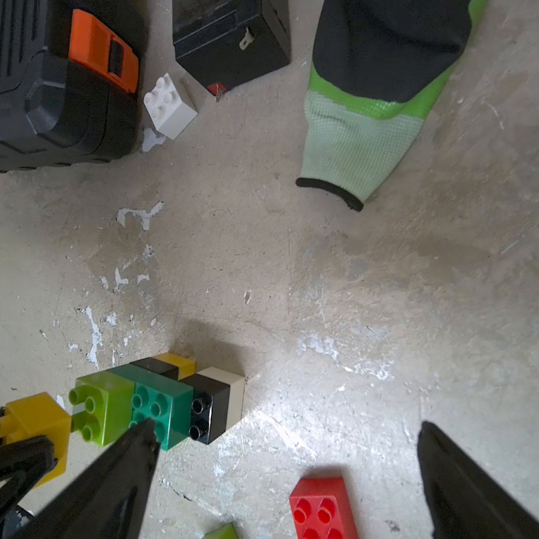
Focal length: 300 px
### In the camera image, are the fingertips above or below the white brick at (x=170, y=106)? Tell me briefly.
In the camera image, the fingertips are below the white brick at (x=170, y=106).

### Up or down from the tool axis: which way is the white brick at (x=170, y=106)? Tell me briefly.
It's up.

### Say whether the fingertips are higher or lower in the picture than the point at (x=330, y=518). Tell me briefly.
The fingertips are higher in the picture.

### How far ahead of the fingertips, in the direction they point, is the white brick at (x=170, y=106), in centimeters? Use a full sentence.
Along the gripper's pointing direction, the white brick at (x=170, y=106) lies ahead of the fingertips by 21.0 cm.

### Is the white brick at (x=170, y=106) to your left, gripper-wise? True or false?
True

